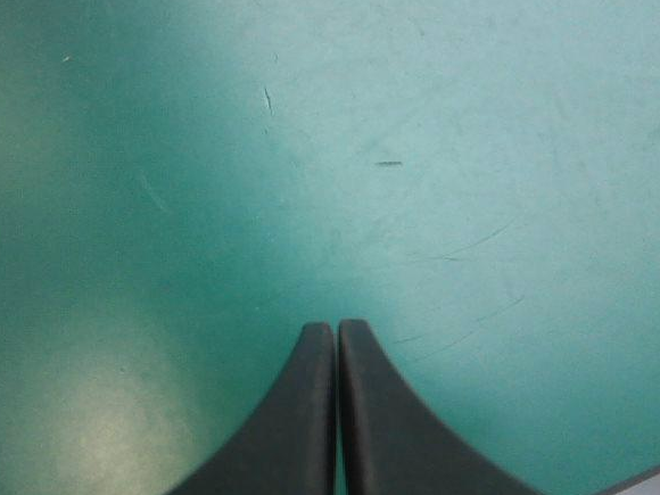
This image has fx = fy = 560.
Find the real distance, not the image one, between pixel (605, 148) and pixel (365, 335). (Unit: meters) 0.132 meters
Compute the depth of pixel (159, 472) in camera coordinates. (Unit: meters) It's 0.183 meters away.
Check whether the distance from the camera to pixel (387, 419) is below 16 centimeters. yes
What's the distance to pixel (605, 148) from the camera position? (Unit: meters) About 0.194 meters.
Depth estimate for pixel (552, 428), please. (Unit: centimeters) About 18.4 centimeters from the camera.
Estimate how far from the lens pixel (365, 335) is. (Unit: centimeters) That's 10.9 centimeters.
